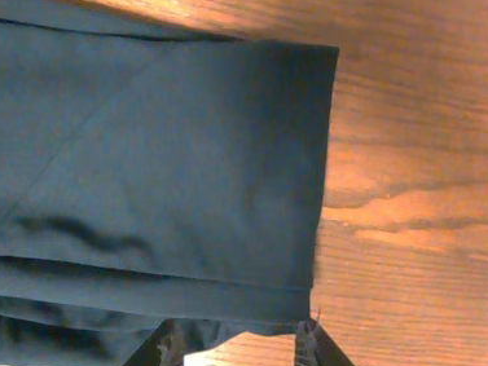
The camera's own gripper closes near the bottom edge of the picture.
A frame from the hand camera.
The approach depth from the fingertips to the dark cloth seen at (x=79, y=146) is about fourteen centimetres.
Measured left/right from the fingertips, the dark cloth sits eight centimetres left.
